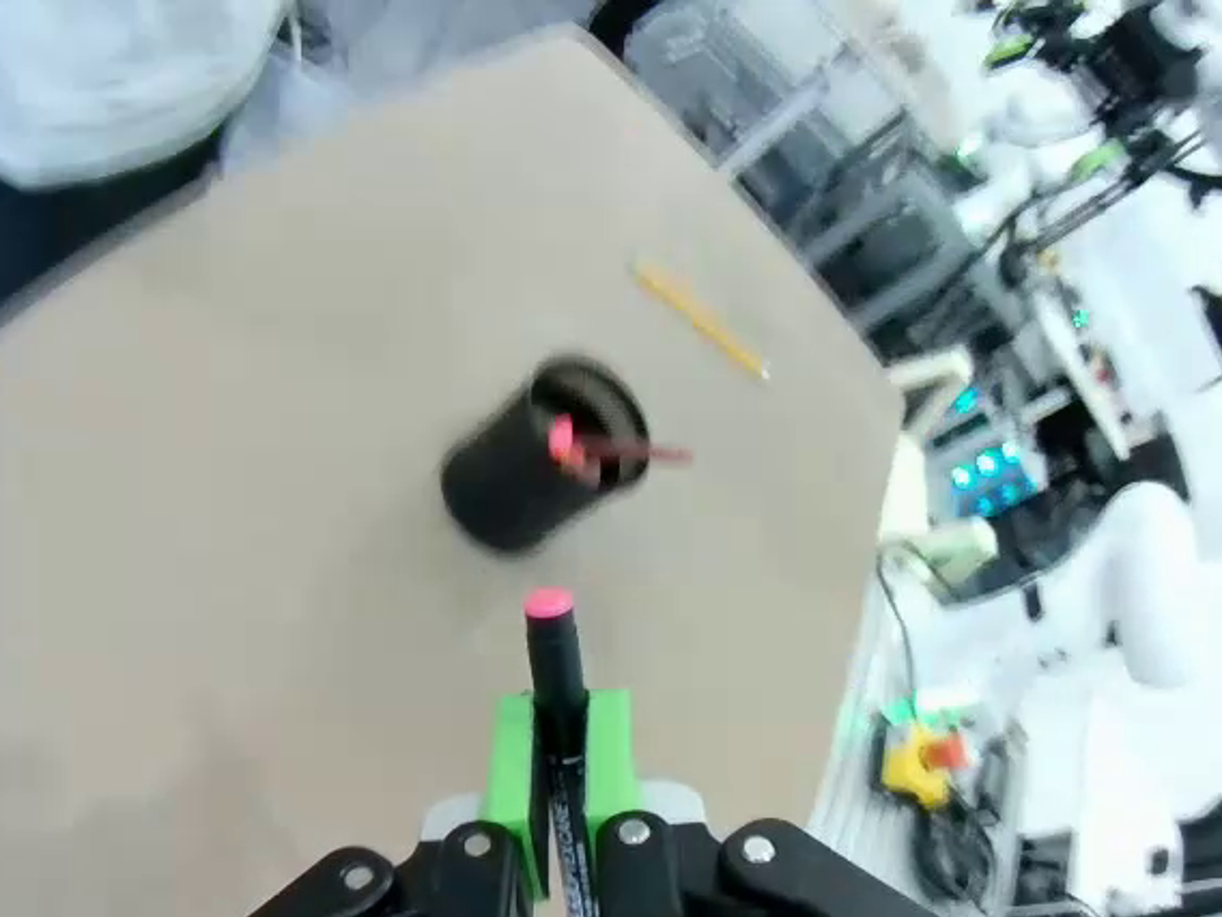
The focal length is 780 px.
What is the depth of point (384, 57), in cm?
193.3
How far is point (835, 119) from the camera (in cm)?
352.6
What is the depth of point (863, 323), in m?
2.408
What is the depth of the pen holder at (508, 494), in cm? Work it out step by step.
True span ~ 12.7 cm
Edges: (469, 535), (627, 388)
Span in the image = sqrt((627 - 469)**2 + (535 - 388)**2) = 216 px
Distance = focal length * true span / span in the image = 780 * 12.7 / 216 = 45.9 cm
